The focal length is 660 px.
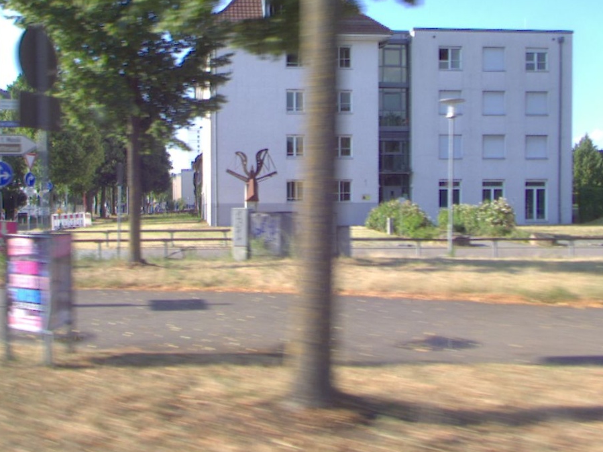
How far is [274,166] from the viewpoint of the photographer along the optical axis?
1614 inches

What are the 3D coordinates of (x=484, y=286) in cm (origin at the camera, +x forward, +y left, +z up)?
(1067, -286, -91)

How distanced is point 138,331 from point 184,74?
8090 millimetres

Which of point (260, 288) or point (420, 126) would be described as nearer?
point (260, 288)

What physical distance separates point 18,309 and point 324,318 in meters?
3.40

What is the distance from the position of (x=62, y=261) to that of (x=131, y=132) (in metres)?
9.65

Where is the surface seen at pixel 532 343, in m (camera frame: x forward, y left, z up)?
(7.09, -2.38, -1.17)

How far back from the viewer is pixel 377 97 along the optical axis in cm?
4195

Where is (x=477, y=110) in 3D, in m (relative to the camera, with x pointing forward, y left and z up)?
(43.06, -11.14, 7.07)

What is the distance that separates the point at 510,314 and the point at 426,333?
1725mm

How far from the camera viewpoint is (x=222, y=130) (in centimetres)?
4035

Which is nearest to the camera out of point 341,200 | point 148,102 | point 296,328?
point 341,200

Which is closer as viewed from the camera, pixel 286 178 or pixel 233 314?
pixel 233 314

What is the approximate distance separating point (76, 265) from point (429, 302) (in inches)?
210

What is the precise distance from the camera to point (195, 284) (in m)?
11.7

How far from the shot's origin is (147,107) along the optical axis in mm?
15004

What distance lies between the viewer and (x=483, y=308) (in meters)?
9.37

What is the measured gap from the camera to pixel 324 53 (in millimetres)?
4542

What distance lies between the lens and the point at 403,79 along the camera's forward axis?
1692 inches

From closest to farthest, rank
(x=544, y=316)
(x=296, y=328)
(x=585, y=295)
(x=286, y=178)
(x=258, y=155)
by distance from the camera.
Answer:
(x=296, y=328), (x=544, y=316), (x=585, y=295), (x=258, y=155), (x=286, y=178)

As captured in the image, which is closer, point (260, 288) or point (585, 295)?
point (585, 295)

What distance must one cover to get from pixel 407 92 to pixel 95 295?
116 feet

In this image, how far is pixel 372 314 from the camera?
904cm
